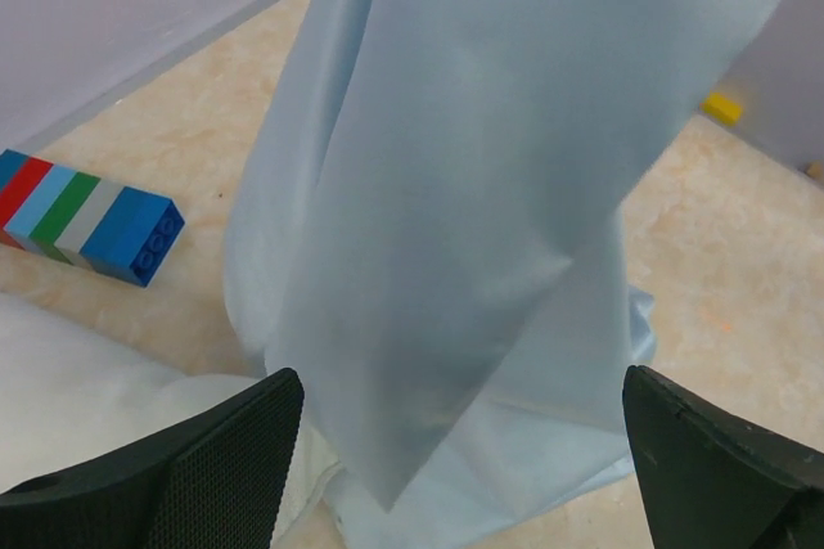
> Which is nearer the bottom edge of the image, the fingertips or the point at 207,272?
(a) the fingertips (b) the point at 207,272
a
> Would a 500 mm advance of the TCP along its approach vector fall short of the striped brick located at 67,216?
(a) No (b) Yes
a
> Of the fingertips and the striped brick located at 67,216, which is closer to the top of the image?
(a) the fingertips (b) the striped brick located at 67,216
b
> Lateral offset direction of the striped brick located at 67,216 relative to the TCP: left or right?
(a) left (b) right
a
